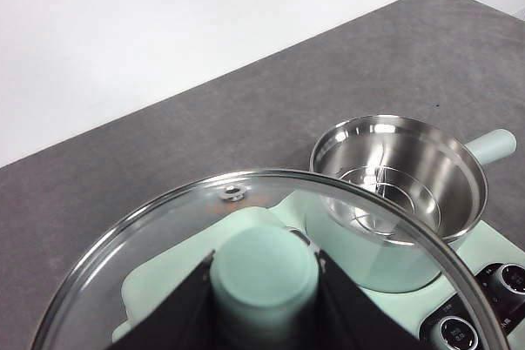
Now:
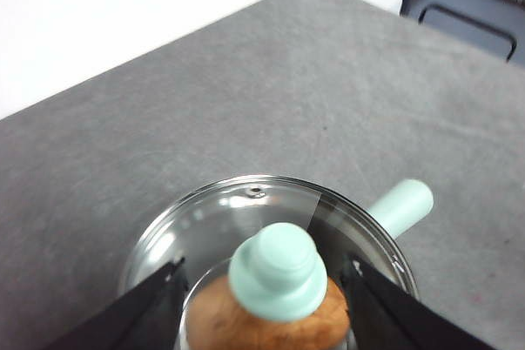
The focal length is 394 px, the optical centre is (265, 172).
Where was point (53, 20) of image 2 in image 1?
[244, 17]
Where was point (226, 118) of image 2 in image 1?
[356, 93]
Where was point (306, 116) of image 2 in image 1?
[422, 95]
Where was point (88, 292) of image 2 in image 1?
hidden
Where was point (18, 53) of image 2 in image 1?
[220, 39]
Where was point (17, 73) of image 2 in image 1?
[217, 53]
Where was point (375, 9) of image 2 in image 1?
[496, 12]
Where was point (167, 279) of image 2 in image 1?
on the gripper
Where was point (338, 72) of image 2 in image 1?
[454, 63]
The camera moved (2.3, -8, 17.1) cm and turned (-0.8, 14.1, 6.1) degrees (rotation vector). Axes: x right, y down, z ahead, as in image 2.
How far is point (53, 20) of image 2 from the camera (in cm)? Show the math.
Match in image 1: (244, 17)
Lens distortion: small
With the camera's turn undone = (244, 17) rotated by (0.8, -14.1, -6.1) degrees = (125, 11)
Disparity in x = 125 − 53 = 72 px
Pixels from centre = 125 − 265 = -140 px
Depth = (focal length × move right − pixels from centre × move ahead) ÷ disparity = (394 × 2.3 − (-140) × 17.1) ÷ 72 = (906.2 − (-2394)) ÷ 72 = 3300.2 ÷ 72 = 45.8 cm
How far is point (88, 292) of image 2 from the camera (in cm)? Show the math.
Match in image 1: hidden, so can't triangulate
Estimated depth ≈ 34.7 cm
